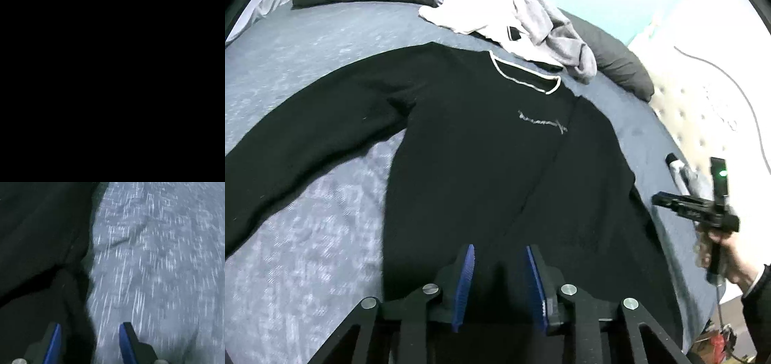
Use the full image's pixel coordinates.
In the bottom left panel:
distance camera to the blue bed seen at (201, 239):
228 mm
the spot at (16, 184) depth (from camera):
242 mm
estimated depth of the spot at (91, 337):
169 mm
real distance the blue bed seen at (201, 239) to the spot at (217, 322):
105 mm
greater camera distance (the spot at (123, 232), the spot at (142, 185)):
The spot at (142, 185)
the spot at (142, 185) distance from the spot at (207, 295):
178 mm
